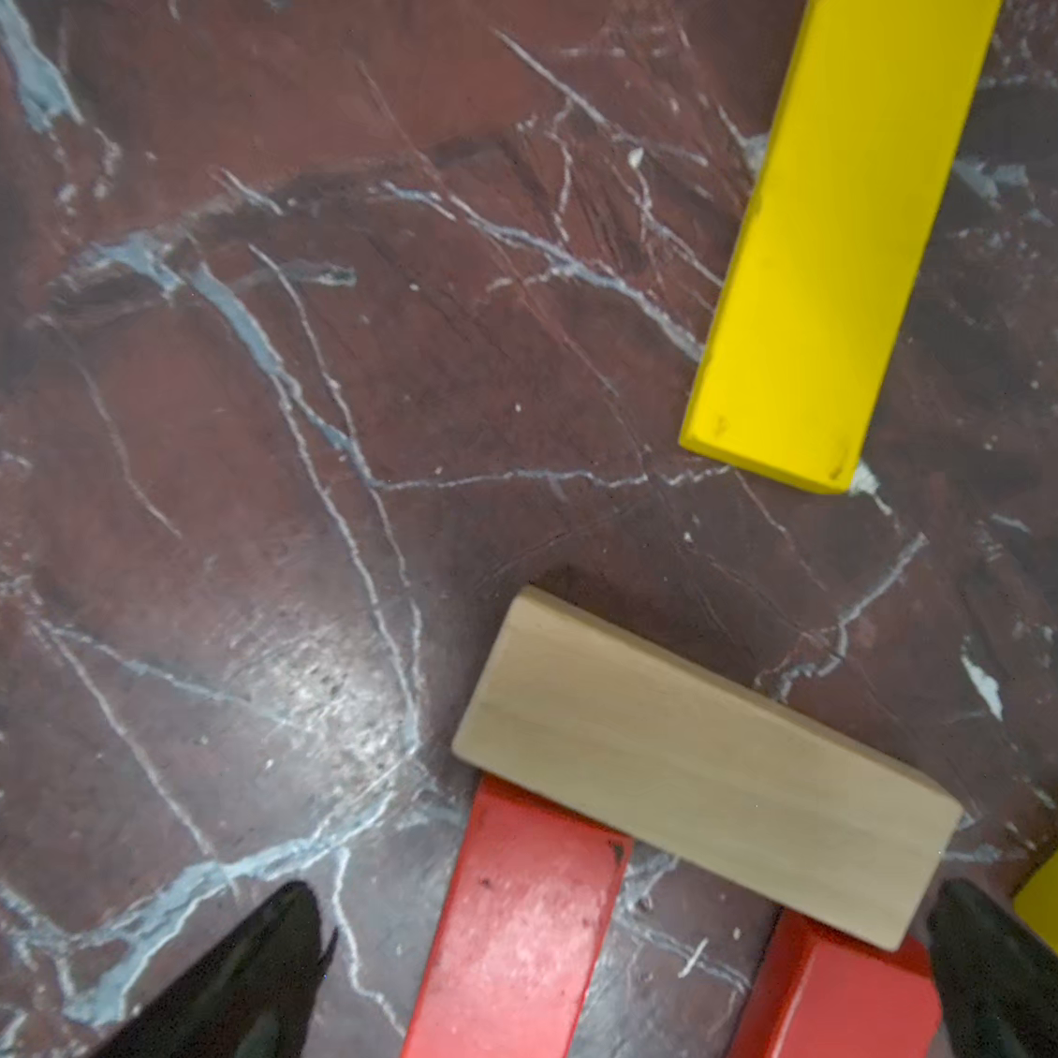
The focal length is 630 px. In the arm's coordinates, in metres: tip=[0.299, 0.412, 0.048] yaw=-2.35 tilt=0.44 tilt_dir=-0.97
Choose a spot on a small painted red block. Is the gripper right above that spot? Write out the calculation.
Small painted red block: at (540, 863)
Spot straight below the gripper: (618, 848)
Error right in the picture ≈ -0.013 m
Error up in the picture ≈ -0.002 m
Picture right, in the arm's axes = (cos(yaw), sin(yaw)) = (cos(-2.35), sin(-2.35)) = (-0.703, -0.711)
Picture up, in the arm's axes = (-sin(yaw), cos(yaw)) = (0.711, -0.703)
Move = error right × picture right + error up × picture up = -0.013 × (-0.703, -0.711) + (-0.002) × (0.711, -0.703) = (0.008, 0.011) m
Goal = tip + move = (0.299, 0.412) + (0.008, 0.011) = (0.307, 0.423) m
Length of the move = √(0.008² + 0.011²) = 0.014 m
Lined up (within 0.02 m)? 0.014 < 0.02, so yes
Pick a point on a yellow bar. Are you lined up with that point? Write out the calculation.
Yellow bar: at (884, 72)
Spot straight below the gripper: (618, 848)
Error right in the picture ≈ 0.043 m
Error up in the picture ≈ 0.124 m
Picture right, in the arm's axes = (cos(yaw), sin(yaw)) = (cos(-2.35), sin(-2.35)) = (-0.703, -0.711)
Picture up, in the arm's axes = (-sin(yaw), cos(yaw)) = (0.711, -0.703)
Move = error right × picture right + error up × picture up = 0.043 × (-0.703, -0.711) + 0.124 × (0.711, -0.703) = (0.058, -0.118) m
Goal = tip + move = (0.299, 0.412) + (0.058, -0.118) = (0.357, 0.294) m
Length of the move = √(0.058² + (-0.118)²) = 0.131 m
Lined up (within 0.02 m)? 0.131 ≥ 0.02, so no
